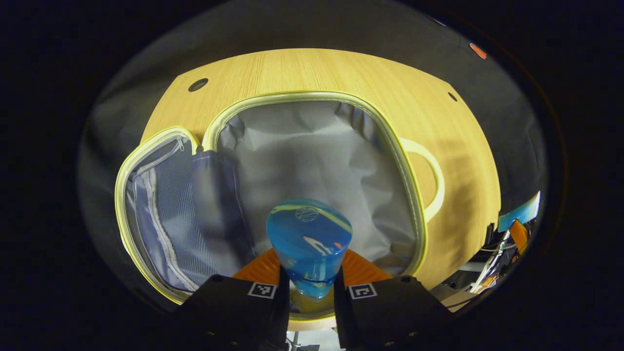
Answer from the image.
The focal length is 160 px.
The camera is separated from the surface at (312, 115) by 0.215 m.
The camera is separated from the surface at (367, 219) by 0.201 m.
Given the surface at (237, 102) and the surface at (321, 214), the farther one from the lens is the surface at (237, 102).
